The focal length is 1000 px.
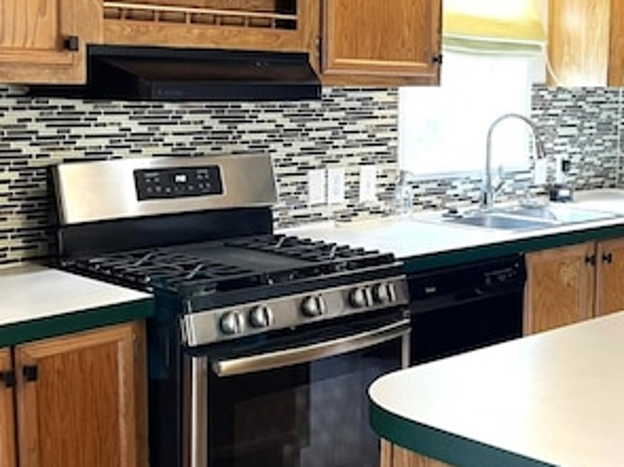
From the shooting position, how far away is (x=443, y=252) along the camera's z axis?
3.12 meters

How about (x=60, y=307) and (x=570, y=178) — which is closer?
(x=60, y=307)

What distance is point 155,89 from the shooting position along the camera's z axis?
2567 mm

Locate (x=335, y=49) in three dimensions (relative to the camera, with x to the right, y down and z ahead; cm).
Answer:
(7, -58, 311)

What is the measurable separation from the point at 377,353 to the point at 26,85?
1238mm

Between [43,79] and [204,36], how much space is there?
0.50m

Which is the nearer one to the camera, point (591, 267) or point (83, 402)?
point (83, 402)

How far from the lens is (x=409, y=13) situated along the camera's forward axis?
3.33 m

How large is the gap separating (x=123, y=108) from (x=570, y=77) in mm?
2184

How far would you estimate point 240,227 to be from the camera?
3251 mm

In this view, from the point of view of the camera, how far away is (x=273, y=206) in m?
3.35

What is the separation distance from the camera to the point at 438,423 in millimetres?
1392

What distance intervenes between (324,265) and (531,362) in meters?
1.08

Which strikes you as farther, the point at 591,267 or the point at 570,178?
the point at 570,178

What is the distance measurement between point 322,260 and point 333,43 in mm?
758

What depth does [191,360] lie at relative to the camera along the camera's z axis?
239 centimetres

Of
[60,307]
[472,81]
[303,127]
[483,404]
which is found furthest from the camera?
[472,81]

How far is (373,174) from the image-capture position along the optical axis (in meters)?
3.77

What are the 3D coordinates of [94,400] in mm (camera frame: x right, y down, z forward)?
(-515, 395, 2383)

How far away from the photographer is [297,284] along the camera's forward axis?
259 centimetres

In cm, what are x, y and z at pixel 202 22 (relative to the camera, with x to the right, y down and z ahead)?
(-32, -61, 287)

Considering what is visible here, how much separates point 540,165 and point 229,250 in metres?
1.94

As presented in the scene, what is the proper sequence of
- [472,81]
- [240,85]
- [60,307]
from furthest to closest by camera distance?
[472,81] > [240,85] > [60,307]
